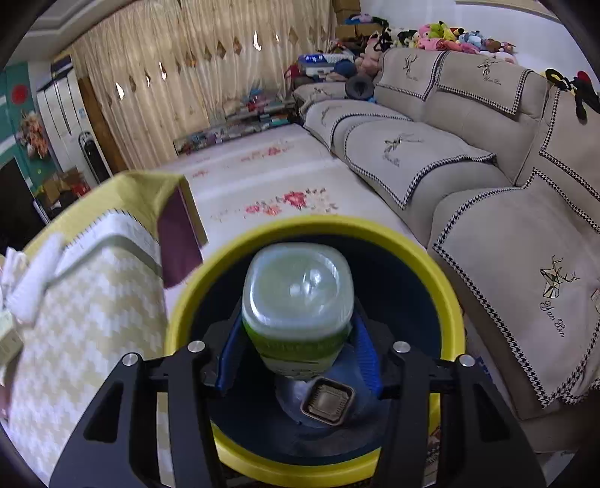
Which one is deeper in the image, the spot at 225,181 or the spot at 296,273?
The spot at 225,181, it's more distant.
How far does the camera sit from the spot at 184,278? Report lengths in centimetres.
50.1 centimeters from the camera.
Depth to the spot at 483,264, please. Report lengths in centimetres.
I'd estimate 44.7 centimeters.
